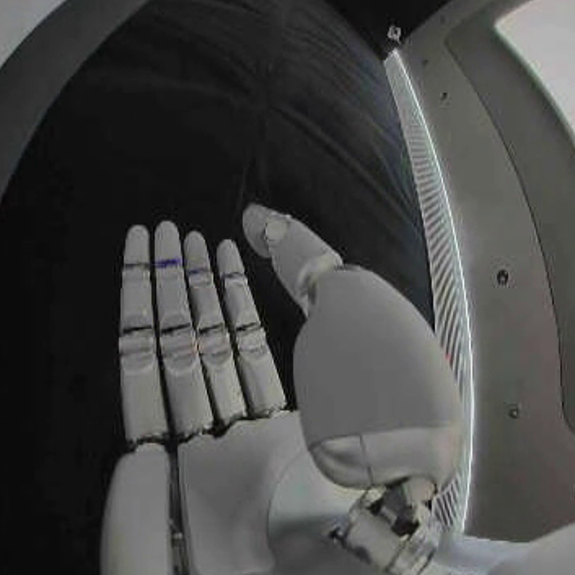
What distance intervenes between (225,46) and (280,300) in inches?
37.59

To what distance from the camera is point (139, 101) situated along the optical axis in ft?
1.607

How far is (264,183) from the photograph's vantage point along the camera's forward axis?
28.12 inches

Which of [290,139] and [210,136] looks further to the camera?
[290,139]

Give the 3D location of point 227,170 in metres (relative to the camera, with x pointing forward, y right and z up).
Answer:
(0.634, -0.188, 0.294)

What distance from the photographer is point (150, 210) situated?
1.554ft

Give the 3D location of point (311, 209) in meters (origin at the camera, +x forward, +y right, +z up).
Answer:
(0.832, 0.095, 0.245)

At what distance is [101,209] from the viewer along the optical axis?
40.0cm

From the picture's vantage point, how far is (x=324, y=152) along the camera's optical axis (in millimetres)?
981

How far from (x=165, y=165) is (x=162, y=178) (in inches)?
1.44

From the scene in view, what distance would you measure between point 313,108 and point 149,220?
975mm

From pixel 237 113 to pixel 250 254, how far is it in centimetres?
46.2

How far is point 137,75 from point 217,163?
1.296 ft

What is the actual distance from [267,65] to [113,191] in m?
0.904

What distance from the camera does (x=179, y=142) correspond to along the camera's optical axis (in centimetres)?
55.3

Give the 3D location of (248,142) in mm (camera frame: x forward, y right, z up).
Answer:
(710, -139, 413)

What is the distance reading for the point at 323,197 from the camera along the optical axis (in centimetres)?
89.3

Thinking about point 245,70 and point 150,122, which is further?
point 245,70

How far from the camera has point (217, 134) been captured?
25.15 inches

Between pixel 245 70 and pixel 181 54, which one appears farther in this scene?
pixel 245 70

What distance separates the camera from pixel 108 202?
0.412 meters
